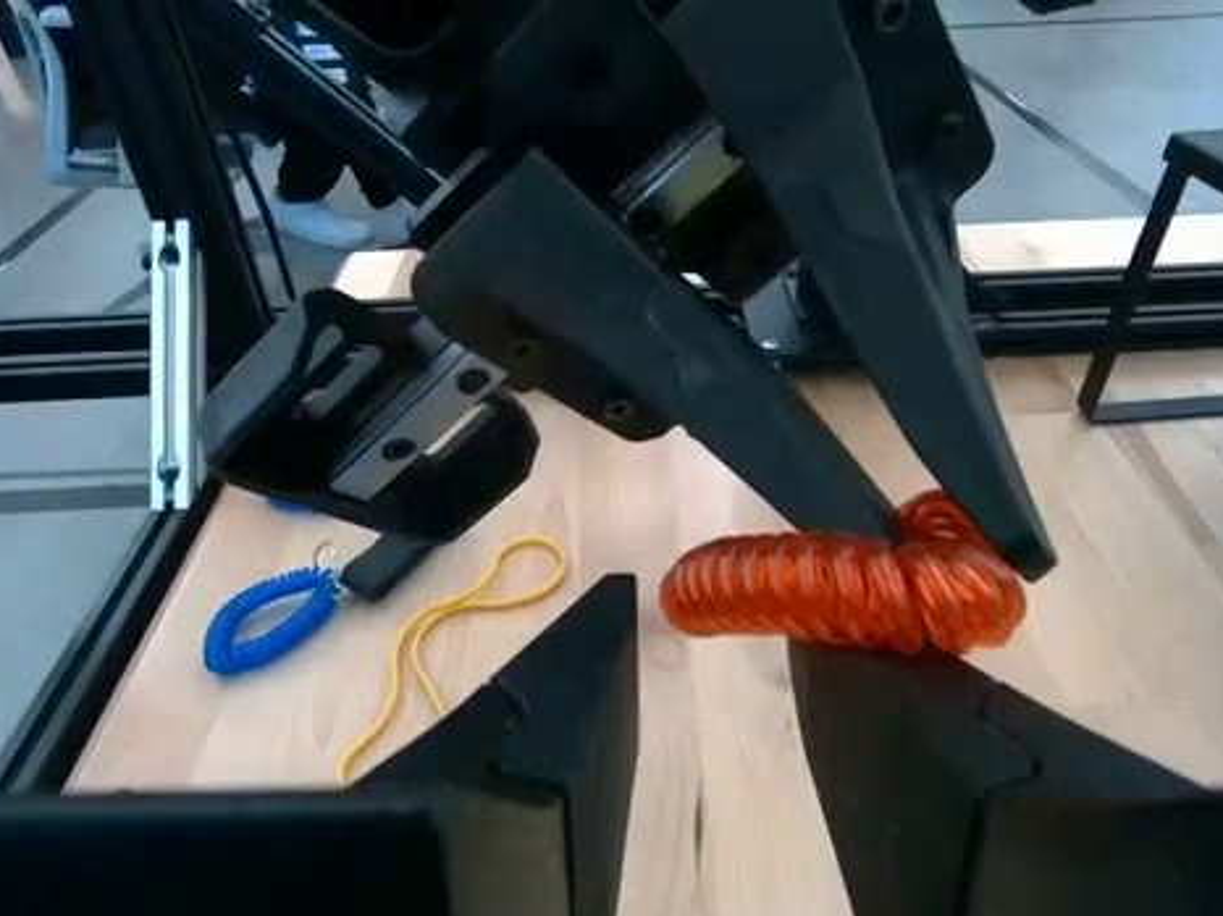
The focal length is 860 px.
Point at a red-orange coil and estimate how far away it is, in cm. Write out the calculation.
Location: (825, 589)
Endpoints: (670, 572), (1014, 572)
Size in the image = 1014 - 670 = 344 px
Real size ≈ 3.8 cm
Distance from the camera = focal length · real size / size in the image = 860 · 3.8 / 344 = 9.5 cm
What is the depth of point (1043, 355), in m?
0.517
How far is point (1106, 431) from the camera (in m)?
0.458
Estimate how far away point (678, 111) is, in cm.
13.1
